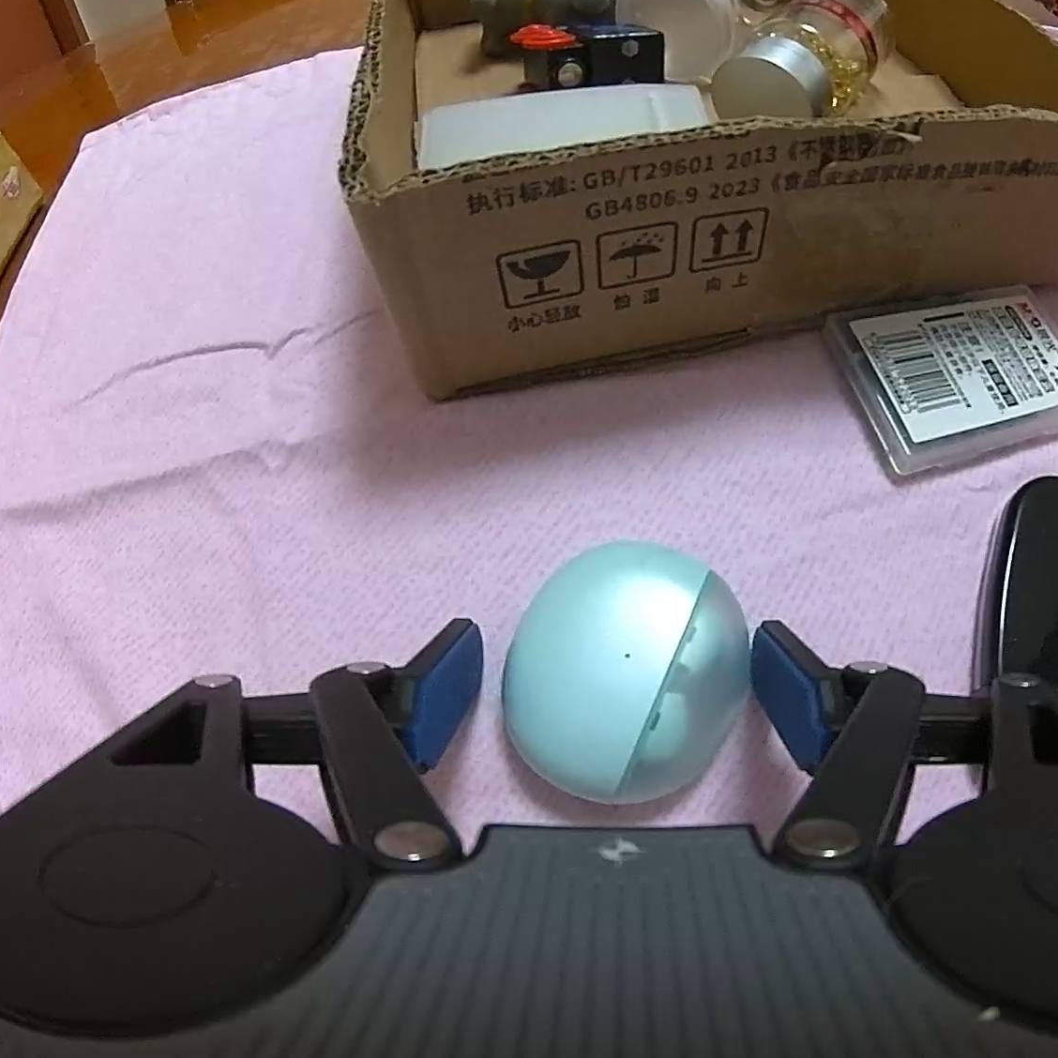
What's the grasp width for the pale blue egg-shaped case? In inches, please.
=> 2
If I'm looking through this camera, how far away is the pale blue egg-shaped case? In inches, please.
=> 5
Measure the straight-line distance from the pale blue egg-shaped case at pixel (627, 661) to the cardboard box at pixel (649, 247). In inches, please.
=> 4
